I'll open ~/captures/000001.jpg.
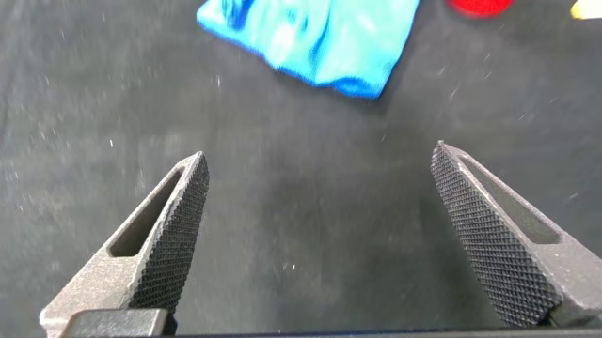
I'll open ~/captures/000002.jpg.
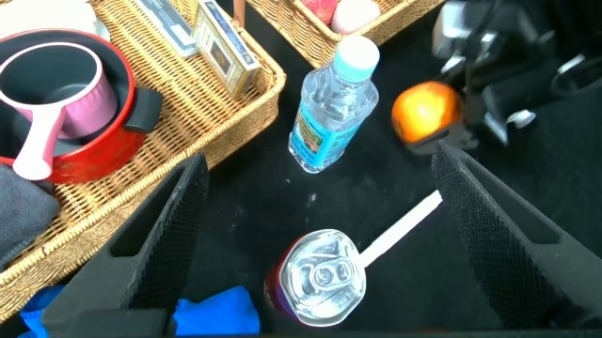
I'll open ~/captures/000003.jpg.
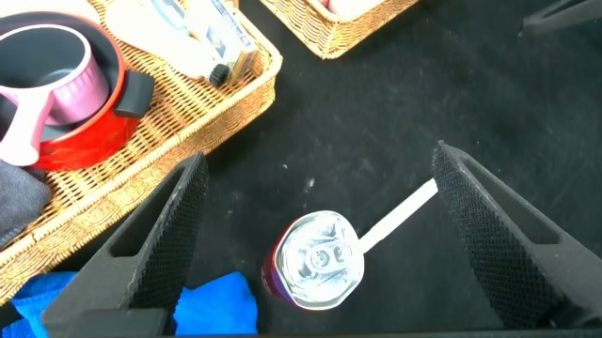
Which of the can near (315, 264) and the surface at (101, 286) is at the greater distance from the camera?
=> Probably the can near (315, 264).
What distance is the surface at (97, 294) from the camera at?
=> Somewhere near 6.6 cm.
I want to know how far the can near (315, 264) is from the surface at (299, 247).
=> Around 1.3 cm.
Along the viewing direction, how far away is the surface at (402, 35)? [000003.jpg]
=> It's about 45.5 cm away.
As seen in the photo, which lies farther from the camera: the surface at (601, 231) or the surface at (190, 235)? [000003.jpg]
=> I think the surface at (601, 231).
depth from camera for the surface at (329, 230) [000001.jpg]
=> It's 22.5 cm away.
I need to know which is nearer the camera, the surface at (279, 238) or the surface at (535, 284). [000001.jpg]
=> That would be the surface at (535, 284).
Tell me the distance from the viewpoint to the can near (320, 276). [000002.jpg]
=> I'd estimate 17.8 cm.
